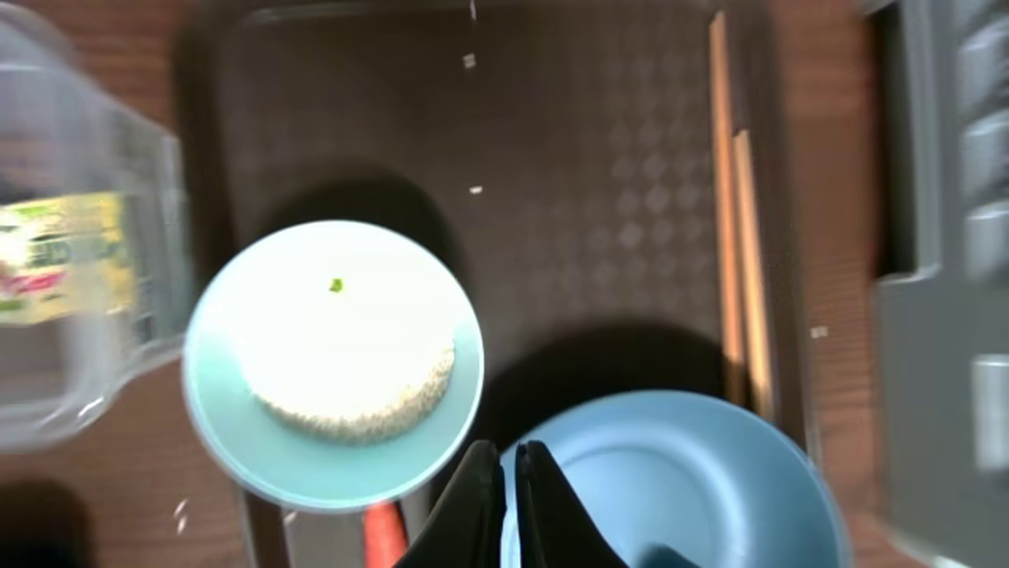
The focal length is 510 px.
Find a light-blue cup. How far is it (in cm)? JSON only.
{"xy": [312, 474], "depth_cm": 23.4}
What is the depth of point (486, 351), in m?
0.27
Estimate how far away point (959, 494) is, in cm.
25.4
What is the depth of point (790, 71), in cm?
28.3
